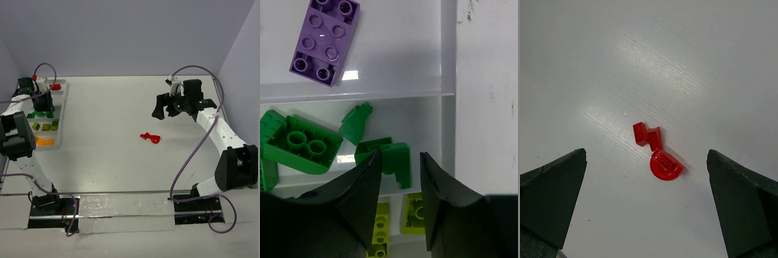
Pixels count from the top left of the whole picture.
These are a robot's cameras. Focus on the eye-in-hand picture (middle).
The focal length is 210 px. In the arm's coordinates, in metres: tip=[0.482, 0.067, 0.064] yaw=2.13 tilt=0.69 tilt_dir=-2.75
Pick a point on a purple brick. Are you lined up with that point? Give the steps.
Purple brick: at (324, 42)
Going straight down, the gripper lands at: (398, 150)
Offset right in the image ≈ -0.053 m
Offset up in the image ≈ 0.079 m
Image right, in the arm's axes = (cos(yaw), sin(yaw)) = (cos(2.13), sin(2.13)) = (-0.531, 0.848)
Image up, in the arm's axes = (-sin(yaw), cos(yaw)) = (-0.848, -0.531)
Move = offset right × image right + offset up × image up = -0.053 × (-0.531, 0.848) + 0.079 × (-0.848, -0.531) = (-0.039, -0.087) m
New position = tip + move = (0.482, 0.067) + (-0.039, -0.087) = (0.443, -0.020) m
Length of the move = √((-0.039)² + (-0.087)²) = 0.095 m
Lined up (within 0.02 m)? 0.095 ≥ 0.02, so no
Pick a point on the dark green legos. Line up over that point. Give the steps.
Dark green legos: at (302, 145)
Going straight down, the gripper lands at: (398, 150)
Offset right in the image ≈ -0.073 m
Offset up in the image ≈ 0.003 m
Image right, in the arm's axes = (cos(yaw), sin(yaw)) = (cos(2.13), sin(2.13)) = (-0.531, 0.848)
Image up, in the arm's axes = (-sin(yaw), cos(yaw)) = (-0.848, -0.531)
Move = offset right × image right + offset up × image up = -0.073 × (-0.531, 0.848) + 0.003 × (-0.848, -0.531) = (0.036, -0.063) m
New position = tip + move = (0.482, 0.067) + (0.036, -0.063) = (0.518, 0.004) m
Length of the move = √(0.036² + (-0.063)²) = 0.073 m
Lined up before moving (within 0.02 m)? 0.073 ≥ 0.02, so no
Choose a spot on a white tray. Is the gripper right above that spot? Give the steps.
White tray: at (448, 64)
Going straight down, the gripper lands at: (398, 150)
Offset right in the image ≈ 0.047 m
Offset up in the image ≈ 0.067 m
Image right, in the arm's axes = (cos(yaw), sin(yaw)) = (cos(2.13), sin(2.13)) = (-0.531, 0.848)
Image up, in the arm's axes = (-sin(yaw), cos(yaw)) = (-0.848, -0.531)
Move = offset right × image right + offset up × image up = 0.047 × (-0.531, 0.848) + 0.067 × (-0.848, -0.531) = (-0.082, 0.004) m
New position = tip + move = (0.482, 0.067) + (-0.082, 0.004) = (0.400, 0.071) m
Length of the move = √((-0.082)² + 0.004²) = 0.082 m
Lined up (within 0.02 m)? 0.082 ≥ 0.02, so no
